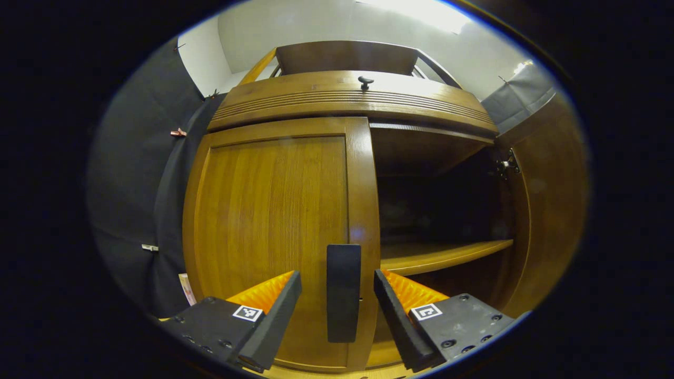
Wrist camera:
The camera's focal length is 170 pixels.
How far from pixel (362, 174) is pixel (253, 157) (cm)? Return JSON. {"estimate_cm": 14.8}
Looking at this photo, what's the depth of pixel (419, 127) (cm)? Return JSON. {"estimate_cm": 22.4}
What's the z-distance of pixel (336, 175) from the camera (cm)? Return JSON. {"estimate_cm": 19.6}
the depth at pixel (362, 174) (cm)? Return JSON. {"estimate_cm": 19.4}
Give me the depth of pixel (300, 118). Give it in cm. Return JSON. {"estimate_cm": 22.6}
